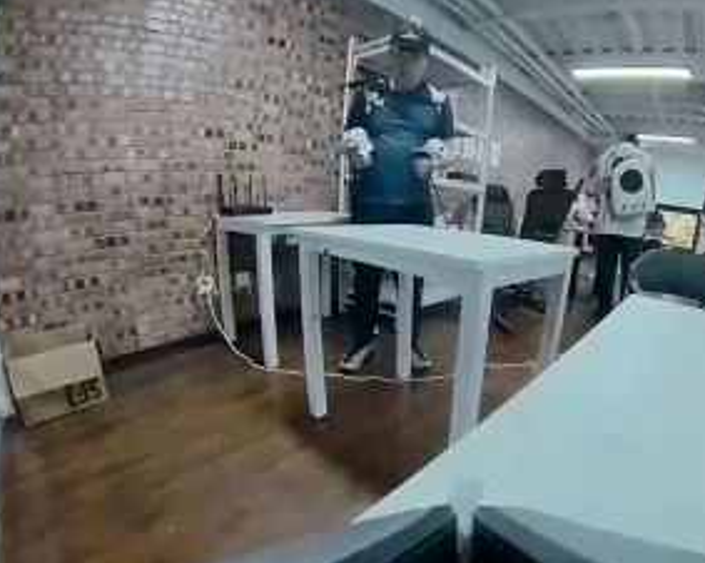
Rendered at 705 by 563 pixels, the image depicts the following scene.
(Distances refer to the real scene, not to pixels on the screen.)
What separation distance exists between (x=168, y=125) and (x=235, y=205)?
562 millimetres

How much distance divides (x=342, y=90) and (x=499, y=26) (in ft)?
5.88

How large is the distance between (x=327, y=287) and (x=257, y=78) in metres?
1.41

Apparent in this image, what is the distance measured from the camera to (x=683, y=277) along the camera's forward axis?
1.01 meters

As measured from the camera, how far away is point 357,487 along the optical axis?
114.0cm

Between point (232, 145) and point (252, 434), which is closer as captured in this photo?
point (252, 434)

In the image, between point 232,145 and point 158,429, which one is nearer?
point 158,429

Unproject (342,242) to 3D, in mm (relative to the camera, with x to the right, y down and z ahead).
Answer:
(-30, -113, 1127)

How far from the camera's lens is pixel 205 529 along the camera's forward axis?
984 millimetres

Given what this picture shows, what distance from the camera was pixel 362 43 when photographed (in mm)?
2616

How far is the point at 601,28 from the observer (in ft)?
10.18

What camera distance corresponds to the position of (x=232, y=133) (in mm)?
2160

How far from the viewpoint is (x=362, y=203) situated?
1.77m

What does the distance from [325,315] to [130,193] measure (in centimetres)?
143.6

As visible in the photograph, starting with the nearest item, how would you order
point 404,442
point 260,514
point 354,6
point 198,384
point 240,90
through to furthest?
1. point 260,514
2. point 404,442
3. point 198,384
4. point 240,90
5. point 354,6

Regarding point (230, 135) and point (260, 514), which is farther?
point (230, 135)

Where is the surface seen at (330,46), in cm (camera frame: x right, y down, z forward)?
(-21.7, -158.9, 245.5)

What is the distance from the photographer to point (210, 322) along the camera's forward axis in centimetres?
225.3

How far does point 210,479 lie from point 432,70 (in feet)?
8.94

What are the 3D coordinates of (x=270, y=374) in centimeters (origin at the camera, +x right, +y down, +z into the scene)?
(-42.4, 46.0, 191.1)

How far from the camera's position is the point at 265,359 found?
197.7 centimetres

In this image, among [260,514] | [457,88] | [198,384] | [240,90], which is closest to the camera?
[260,514]

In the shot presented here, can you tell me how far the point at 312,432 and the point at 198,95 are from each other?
1790 mm
